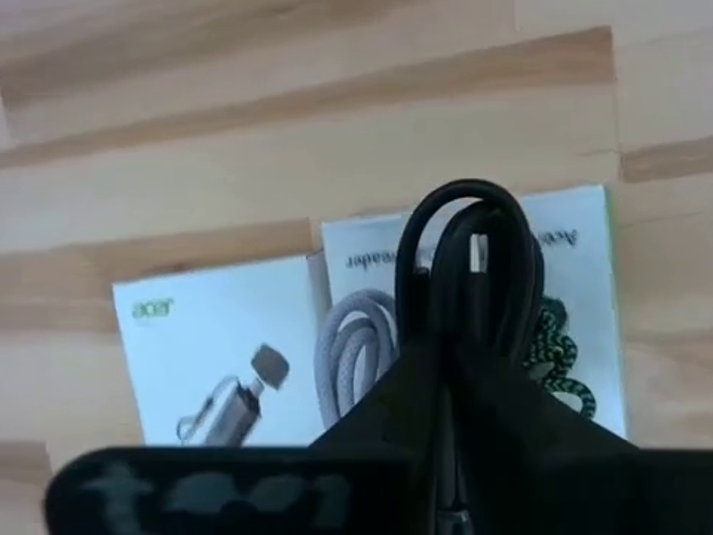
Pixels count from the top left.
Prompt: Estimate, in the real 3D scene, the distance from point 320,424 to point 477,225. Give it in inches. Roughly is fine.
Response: 3

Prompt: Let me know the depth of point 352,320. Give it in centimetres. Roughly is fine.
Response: 15

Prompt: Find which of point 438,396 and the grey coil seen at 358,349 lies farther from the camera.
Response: grey coil seen at 358,349

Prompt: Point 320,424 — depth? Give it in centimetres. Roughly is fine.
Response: 16

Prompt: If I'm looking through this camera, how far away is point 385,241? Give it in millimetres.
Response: 145

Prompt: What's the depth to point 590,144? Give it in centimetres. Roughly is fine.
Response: 13

